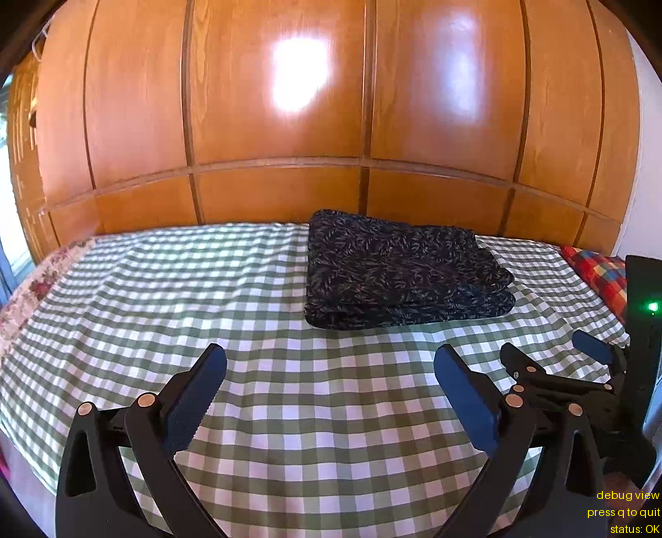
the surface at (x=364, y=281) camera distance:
0.310m
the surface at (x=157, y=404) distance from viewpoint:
0.064m
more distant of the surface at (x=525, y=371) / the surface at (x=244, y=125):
the surface at (x=244, y=125)
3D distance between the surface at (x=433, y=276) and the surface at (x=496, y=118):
0.460m
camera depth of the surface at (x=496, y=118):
0.423m
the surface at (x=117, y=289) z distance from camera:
0.357m
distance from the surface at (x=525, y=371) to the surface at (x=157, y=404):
0.190m
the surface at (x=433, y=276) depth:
0.332m
